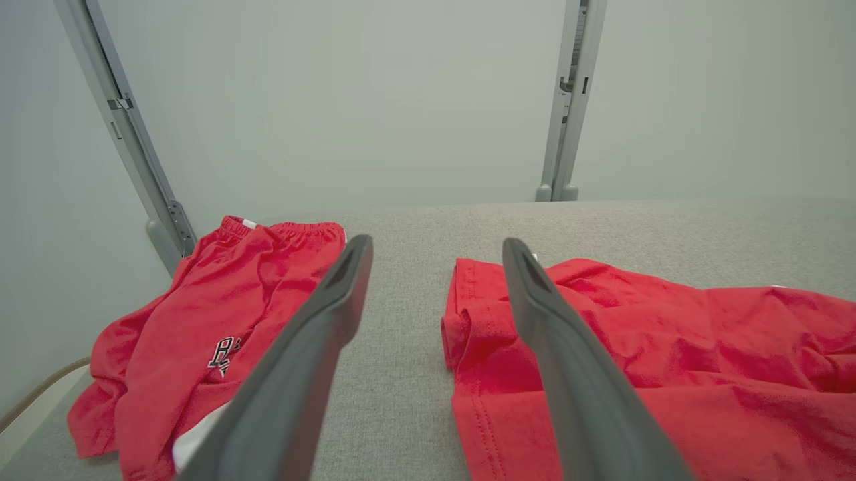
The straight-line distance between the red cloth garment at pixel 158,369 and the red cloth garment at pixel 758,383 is 15 in.
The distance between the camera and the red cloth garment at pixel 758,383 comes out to 8 in.
